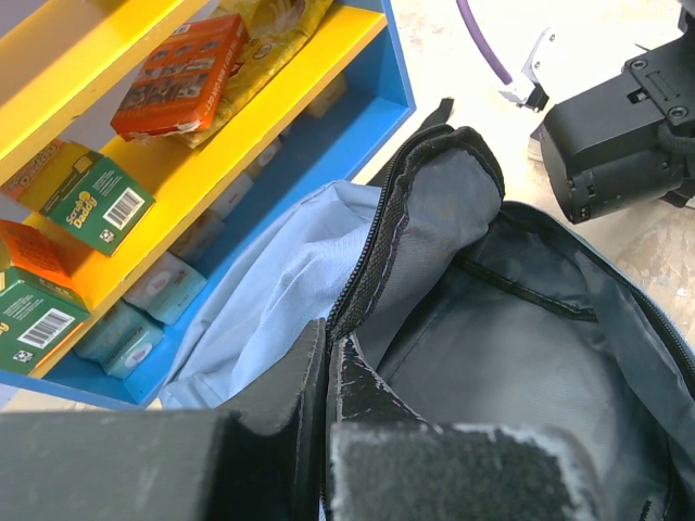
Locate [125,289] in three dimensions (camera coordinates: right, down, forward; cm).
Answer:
(-20.9, 2.3, 38.3)

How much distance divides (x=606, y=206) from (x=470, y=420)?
190 mm

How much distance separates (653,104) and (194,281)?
46.2cm

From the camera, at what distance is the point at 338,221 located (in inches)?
16.73

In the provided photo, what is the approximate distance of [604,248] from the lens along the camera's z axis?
39.8cm

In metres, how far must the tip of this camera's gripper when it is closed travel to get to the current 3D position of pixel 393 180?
0.06

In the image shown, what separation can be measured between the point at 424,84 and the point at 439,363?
402 mm

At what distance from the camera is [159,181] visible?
1.394 ft

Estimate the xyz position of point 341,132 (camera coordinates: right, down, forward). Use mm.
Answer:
(-18, -177, 571)

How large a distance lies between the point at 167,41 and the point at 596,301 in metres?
0.51

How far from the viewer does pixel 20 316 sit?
1.066 ft

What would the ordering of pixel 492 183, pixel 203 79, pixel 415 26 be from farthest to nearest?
1. pixel 415 26
2. pixel 203 79
3. pixel 492 183

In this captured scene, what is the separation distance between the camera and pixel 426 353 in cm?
36.8

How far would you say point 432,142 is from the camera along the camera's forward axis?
17.5 centimetres

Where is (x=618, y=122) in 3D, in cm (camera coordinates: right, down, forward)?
(12.7, -6.8, 20.2)

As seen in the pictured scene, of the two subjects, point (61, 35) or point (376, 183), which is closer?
point (61, 35)

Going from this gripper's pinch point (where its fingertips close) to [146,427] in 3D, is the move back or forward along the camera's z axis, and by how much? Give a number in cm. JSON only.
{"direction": "back", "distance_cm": 11.4}

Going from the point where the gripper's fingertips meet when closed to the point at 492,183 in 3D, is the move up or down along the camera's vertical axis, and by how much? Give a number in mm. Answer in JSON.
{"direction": "up", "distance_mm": 68}

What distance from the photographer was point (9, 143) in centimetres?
28.0

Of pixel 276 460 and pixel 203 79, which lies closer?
pixel 276 460

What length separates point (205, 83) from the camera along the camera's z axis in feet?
1.36

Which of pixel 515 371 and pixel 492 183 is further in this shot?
pixel 515 371

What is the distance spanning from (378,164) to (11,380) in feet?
1.41

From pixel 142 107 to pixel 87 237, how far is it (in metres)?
0.14

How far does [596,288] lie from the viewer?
28.9 centimetres

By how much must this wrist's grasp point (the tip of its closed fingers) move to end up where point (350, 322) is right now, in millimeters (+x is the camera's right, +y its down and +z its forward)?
(7, -6, -15)

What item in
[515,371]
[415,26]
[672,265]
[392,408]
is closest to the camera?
[392,408]
